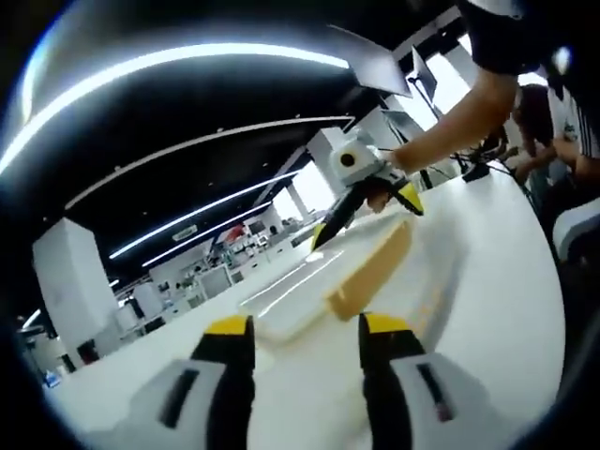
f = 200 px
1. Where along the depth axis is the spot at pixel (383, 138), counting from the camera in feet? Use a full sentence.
Looking through the camera, the spot at pixel (383, 138) is about 13.7 ft away.
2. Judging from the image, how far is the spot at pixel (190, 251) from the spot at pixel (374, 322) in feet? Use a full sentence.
The estimated distance from the spot at pixel (374, 322) to the spot at pixel (190, 251) is 20.5 ft.
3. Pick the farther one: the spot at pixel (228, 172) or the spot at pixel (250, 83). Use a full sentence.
As for the spot at pixel (228, 172) and the spot at pixel (250, 83), the farther away is the spot at pixel (228, 172).
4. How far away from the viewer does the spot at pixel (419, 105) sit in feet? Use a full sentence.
From the lens, the spot at pixel (419, 105) is about 10.0 ft away.
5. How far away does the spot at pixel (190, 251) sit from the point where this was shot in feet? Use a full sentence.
Along the camera's viewing axis, the spot at pixel (190, 251) is 17.2 ft out.
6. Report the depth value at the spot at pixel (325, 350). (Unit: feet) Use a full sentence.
The spot at pixel (325, 350) sits 0.6 ft from the camera.
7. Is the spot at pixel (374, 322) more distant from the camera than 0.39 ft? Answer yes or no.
No.
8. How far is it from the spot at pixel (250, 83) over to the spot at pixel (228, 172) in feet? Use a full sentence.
Going straight from the spot at pixel (250, 83) to the spot at pixel (228, 172) covers 7.2 ft.
